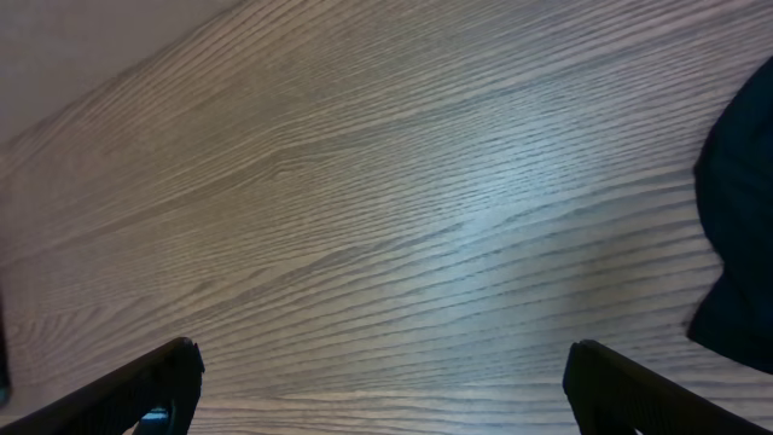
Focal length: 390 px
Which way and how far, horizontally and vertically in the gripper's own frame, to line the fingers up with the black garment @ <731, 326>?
right by 20.6 cm; down by 8.4 cm
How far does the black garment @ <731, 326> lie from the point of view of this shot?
23.0 cm
